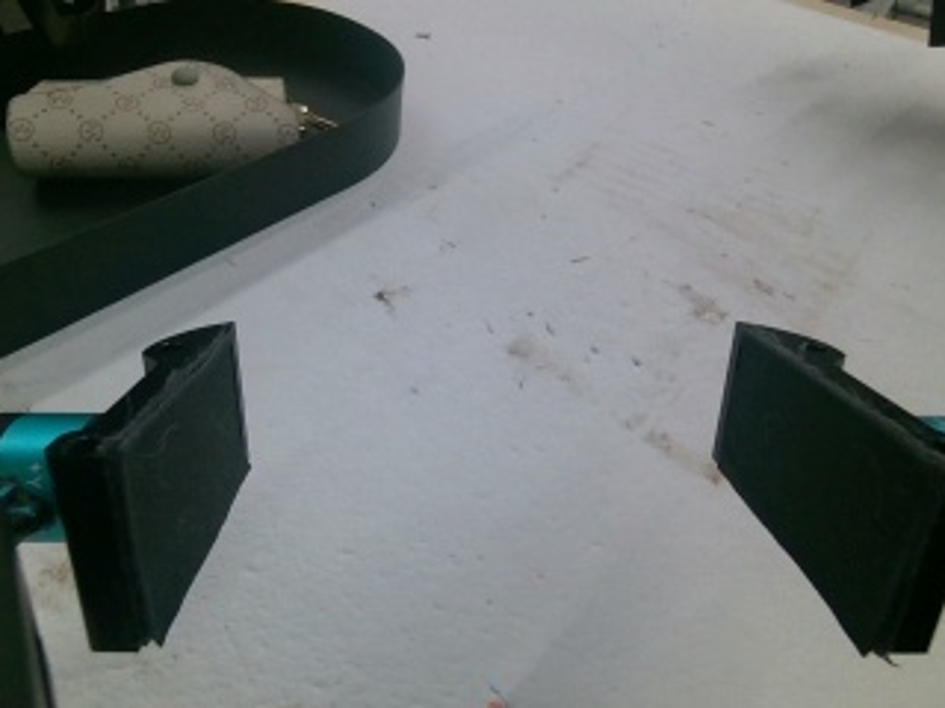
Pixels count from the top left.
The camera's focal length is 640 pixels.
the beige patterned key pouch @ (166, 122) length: 4 inches
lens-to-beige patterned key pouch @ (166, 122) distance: 10 inches
